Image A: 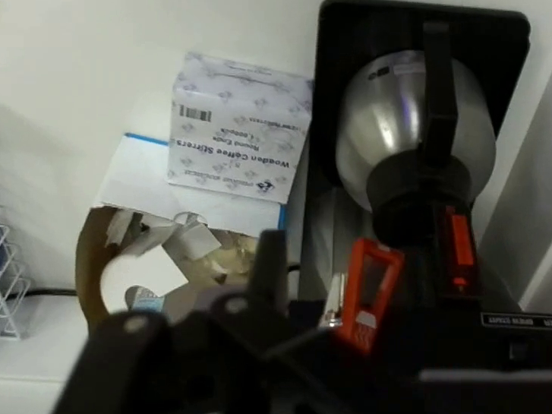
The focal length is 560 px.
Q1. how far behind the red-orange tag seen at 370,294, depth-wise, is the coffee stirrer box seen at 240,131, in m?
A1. The coffee stirrer box seen at 240,131 sits 0.314 m further back.

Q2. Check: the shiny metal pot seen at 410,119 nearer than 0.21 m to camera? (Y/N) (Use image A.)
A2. N

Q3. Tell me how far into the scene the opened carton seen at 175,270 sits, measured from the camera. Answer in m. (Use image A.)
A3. Its depth is about 0.739 m.

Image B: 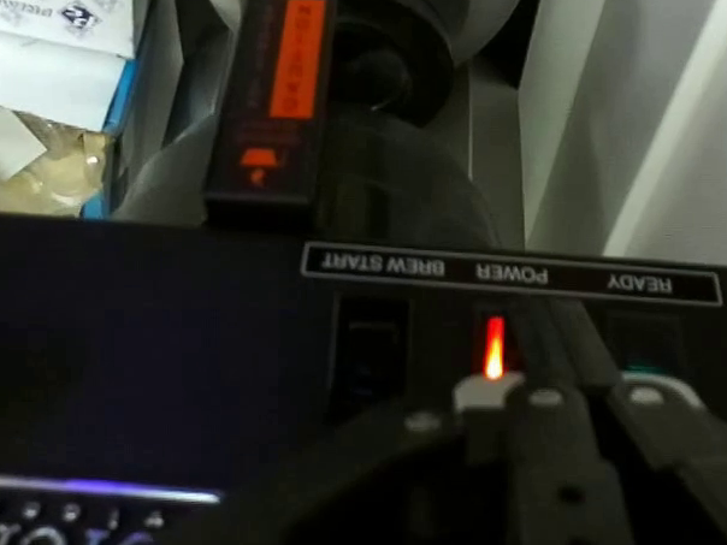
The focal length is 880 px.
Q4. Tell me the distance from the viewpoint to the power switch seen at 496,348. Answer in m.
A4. About 0.167 m.

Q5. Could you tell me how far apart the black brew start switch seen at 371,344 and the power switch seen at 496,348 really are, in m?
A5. About 0.026 m, straight-line.

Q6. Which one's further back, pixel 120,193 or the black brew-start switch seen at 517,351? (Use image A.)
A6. Pixel 120,193 is more distant.

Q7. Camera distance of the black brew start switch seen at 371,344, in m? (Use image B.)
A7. The depth is 0.179 m.

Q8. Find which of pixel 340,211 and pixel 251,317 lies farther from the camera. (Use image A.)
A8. Pixel 340,211 is more distant.

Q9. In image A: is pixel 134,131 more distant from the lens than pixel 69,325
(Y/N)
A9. N

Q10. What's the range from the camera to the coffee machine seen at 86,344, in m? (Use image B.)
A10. It's about 0.177 m away.

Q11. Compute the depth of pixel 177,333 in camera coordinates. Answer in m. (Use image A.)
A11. Approximately 0.117 m.

